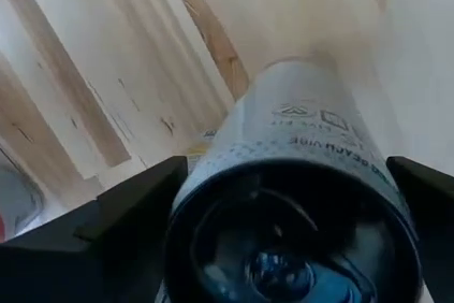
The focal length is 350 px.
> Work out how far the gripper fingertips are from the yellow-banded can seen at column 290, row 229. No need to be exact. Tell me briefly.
My estimate: 38 millimetres.
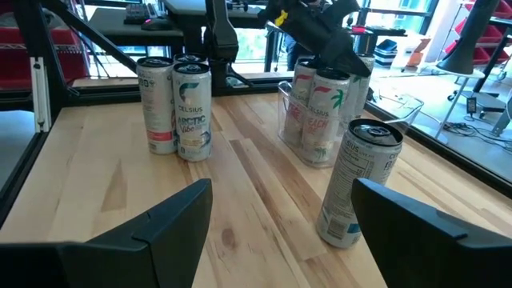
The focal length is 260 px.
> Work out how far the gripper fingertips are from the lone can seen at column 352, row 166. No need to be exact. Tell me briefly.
My estimate: 174 millimetres.
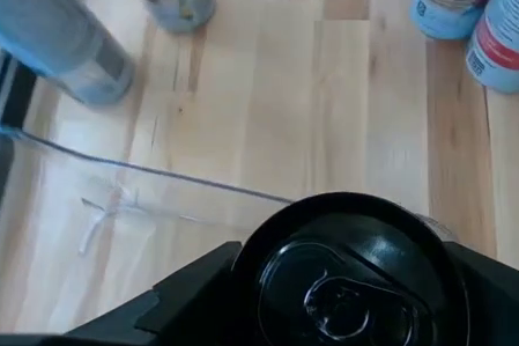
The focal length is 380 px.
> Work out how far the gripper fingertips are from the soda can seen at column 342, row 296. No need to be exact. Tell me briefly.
My estimate: 24 millimetres.
